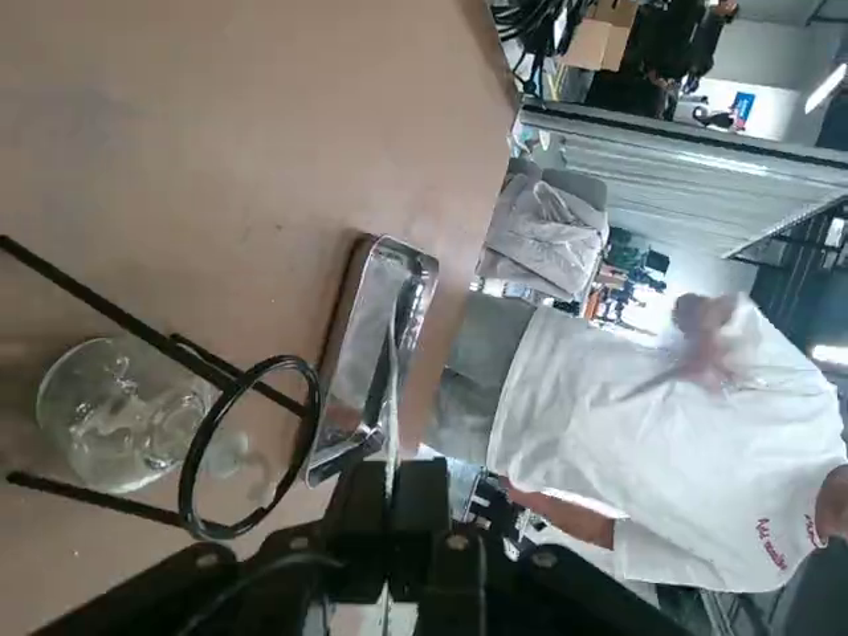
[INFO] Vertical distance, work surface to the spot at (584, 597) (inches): 10
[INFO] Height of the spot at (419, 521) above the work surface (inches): 8
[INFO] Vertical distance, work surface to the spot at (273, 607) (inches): 8
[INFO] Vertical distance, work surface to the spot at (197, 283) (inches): 0
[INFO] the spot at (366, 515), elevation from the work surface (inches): 8
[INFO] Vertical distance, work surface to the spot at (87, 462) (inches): 2
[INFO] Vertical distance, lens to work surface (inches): 9
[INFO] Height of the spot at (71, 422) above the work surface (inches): 1
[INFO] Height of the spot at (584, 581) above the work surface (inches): 10
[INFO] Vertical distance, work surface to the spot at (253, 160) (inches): 0
